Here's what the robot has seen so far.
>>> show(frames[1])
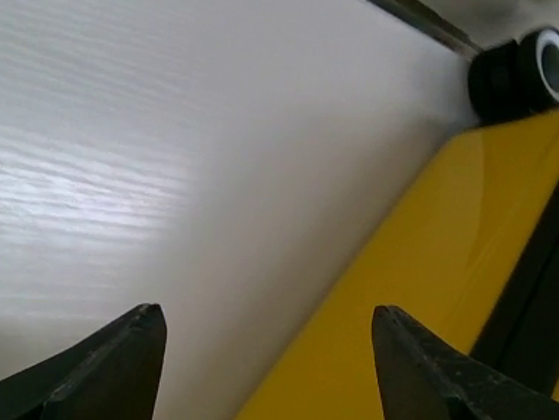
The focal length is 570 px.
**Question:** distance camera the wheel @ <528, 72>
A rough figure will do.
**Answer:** 355 mm

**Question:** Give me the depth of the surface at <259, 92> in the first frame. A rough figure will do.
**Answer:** 264 mm

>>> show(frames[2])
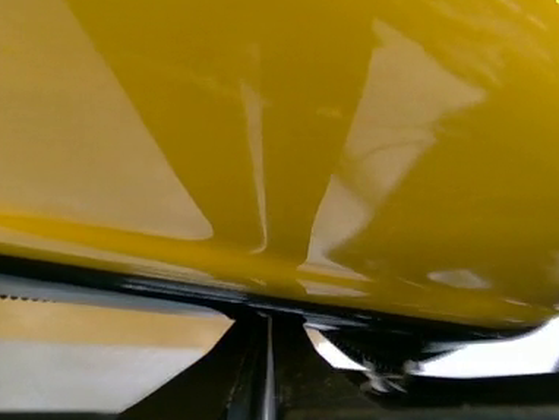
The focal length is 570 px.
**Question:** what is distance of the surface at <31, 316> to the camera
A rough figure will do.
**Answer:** 216 mm

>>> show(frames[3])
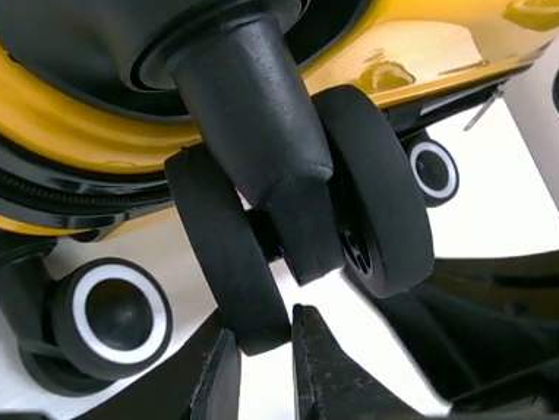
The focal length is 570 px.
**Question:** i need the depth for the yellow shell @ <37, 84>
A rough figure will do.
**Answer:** 129 mm

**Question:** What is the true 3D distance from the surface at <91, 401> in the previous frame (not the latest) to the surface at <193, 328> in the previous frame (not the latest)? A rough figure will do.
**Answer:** 53 mm

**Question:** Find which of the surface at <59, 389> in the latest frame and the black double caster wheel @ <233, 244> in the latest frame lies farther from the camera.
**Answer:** the surface at <59, 389> in the latest frame

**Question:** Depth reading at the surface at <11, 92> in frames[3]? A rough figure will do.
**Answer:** 130 mm

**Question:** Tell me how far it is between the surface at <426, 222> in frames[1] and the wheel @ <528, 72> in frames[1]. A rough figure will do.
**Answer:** 138 mm

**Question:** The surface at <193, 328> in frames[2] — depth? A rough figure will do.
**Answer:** 251 mm

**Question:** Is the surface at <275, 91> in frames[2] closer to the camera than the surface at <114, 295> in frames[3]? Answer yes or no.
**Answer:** yes

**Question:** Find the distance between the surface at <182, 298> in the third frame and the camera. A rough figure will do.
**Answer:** 311 mm

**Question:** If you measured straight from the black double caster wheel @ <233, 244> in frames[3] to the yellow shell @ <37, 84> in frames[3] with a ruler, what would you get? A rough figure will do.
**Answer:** 57 mm

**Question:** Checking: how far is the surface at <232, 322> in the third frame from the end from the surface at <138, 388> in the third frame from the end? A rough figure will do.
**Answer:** 126 mm

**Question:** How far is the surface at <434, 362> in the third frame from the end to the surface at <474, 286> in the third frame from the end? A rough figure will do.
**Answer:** 144 mm

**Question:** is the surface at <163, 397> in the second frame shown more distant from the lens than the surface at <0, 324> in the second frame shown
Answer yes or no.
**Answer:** no

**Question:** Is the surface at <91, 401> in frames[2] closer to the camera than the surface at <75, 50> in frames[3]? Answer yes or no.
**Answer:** no

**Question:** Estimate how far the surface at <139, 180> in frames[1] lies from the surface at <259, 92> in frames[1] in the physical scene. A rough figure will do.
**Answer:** 75 mm

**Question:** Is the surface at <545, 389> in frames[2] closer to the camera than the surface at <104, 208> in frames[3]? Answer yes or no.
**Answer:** yes

